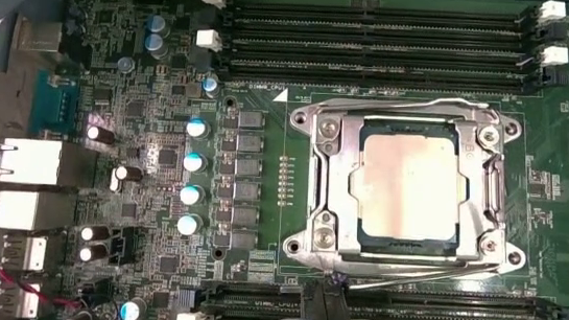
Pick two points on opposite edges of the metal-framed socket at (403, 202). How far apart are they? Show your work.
Real size ≈ 7.7 cm
Edge pixels: (402, 103), (404, 283)
Size in pixels = sqrt((404 - 402)^2 + (283 - 103)^2) = 180 px
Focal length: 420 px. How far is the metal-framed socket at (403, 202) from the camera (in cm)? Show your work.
Distance = focal length * real size / size in pixels = 420 * 7.7 / 180 = 18.0 cm
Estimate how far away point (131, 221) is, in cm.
18.0
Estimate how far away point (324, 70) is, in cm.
18.7
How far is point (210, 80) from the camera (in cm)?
18.1
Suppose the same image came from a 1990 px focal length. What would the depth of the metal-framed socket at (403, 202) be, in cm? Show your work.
Distance = focal length * real size / size in pixels = 1990 * 7.7 / 180 = 85.1 cm
